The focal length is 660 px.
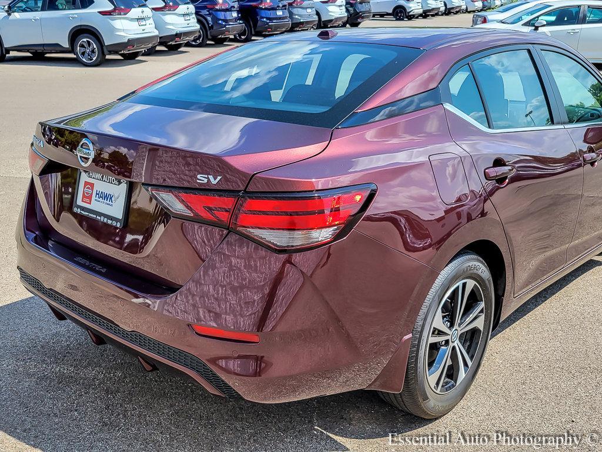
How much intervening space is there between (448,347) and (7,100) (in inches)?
393

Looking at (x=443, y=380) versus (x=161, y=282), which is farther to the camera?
(x=443, y=380)

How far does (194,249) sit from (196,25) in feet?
55.5

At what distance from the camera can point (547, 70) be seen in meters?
3.58

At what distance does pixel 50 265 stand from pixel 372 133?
1.42m

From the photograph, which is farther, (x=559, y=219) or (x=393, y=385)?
(x=559, y=219)

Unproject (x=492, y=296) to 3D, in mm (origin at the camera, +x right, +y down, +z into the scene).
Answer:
(875, 324, 3023)

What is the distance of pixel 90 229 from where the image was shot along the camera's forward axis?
2627mm

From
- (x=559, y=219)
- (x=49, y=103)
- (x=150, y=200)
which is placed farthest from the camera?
(x=49, y=103)

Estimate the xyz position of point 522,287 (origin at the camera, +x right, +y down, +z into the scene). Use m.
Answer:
(1.11, 0.31, 3.30)

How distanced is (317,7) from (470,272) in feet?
71.7

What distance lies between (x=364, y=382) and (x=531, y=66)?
6.55 ft

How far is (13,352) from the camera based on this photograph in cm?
331

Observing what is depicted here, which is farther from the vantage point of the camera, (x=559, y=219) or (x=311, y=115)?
(x=559, y=219)

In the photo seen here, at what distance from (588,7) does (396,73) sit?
14.7 m

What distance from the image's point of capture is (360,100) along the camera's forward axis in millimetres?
2627

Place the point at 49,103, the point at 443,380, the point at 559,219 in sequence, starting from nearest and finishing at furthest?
1. the point at 443,380
2. the point at 559,219
3. the point at 49,103

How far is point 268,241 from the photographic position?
2182 mm

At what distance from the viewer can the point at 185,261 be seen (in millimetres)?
2318

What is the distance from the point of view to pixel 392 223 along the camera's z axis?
2350 millimetres

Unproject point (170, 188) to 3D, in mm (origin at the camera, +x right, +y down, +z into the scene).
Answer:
(-452, -130, 2295)

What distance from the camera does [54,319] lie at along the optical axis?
365cm

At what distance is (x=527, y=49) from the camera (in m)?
3.48
